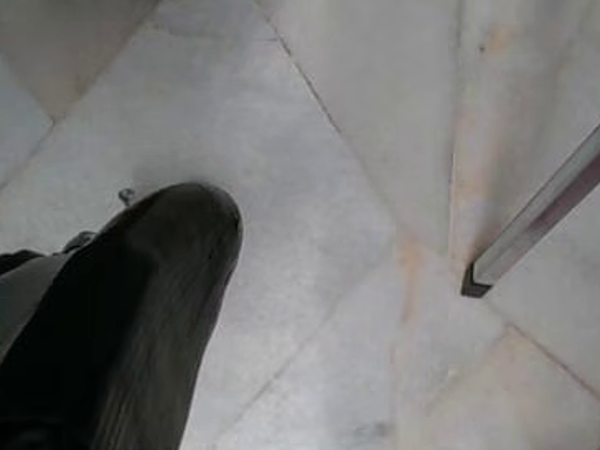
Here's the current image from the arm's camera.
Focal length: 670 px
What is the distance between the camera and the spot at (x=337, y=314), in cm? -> 67.1 centimeters from the camera.
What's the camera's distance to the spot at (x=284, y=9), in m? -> The spot at (x=284, y=9) sits about 0.625 meters away.
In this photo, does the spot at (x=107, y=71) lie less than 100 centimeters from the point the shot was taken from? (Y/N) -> Y.
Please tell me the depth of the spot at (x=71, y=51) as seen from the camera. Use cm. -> About 62.9 centimeters.
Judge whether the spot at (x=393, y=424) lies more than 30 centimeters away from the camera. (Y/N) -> Y.
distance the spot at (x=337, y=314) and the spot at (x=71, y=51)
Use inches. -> I'd say 14.0 inches.
